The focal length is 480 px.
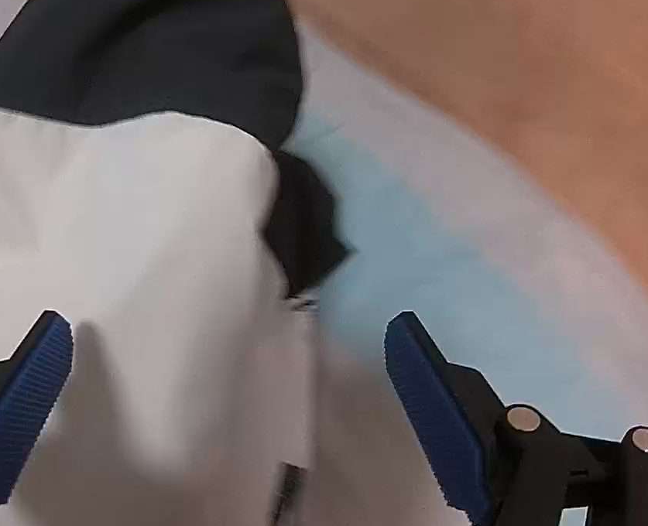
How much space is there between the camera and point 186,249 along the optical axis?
144mm

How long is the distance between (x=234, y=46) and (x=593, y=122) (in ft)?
1.11

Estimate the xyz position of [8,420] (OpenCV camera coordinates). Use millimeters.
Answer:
(-56, 32, 70)

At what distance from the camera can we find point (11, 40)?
161 millimetres

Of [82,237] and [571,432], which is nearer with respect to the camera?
[82,237]

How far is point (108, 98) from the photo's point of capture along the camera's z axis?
16.4 cm

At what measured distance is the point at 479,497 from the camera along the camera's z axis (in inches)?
2.78

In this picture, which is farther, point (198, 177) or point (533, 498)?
point (198, 177)

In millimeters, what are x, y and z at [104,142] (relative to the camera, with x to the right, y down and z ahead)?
(-82, -45, 161)

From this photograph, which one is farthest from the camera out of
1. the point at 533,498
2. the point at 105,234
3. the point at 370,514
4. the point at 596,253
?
the point at 596,253

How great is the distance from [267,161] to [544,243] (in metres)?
0.34

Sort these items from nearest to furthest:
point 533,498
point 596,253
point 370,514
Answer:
point 533,498, point 370,514, point 596,253

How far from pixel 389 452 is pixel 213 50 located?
285 mm

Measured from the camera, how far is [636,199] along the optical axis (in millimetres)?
366

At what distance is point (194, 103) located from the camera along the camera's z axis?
165mm

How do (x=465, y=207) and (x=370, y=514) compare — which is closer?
(x=370, y=514)

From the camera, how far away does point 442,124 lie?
1.604 feet

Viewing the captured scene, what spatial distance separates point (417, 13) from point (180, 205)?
0.40m

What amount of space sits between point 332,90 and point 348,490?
415mm

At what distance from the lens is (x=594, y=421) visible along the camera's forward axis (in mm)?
337

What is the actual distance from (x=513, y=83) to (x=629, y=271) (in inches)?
8.44

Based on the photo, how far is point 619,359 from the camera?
0.36 metres

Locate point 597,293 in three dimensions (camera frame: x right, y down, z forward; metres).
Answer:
(0.255, 0.036, 0.388)
